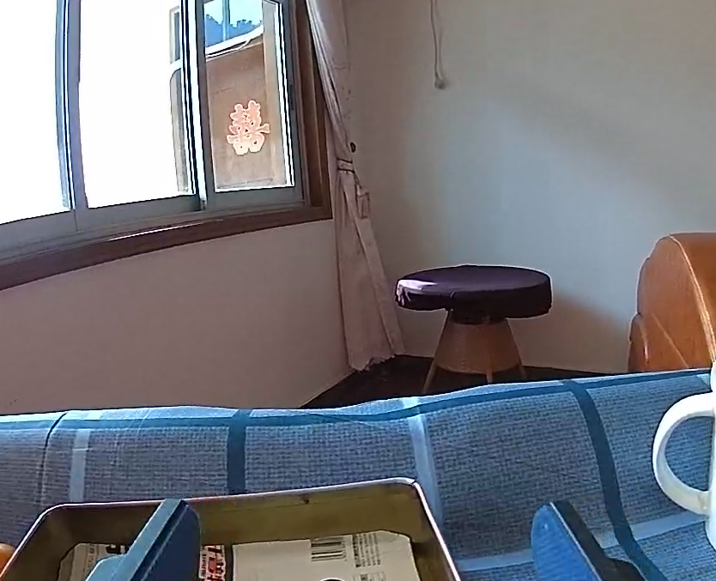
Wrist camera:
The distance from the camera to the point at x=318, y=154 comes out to 7.5 feet.
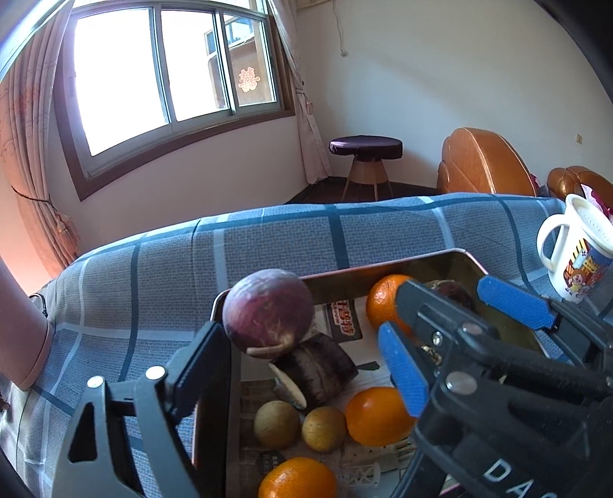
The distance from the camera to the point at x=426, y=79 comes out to 4.5 feet.
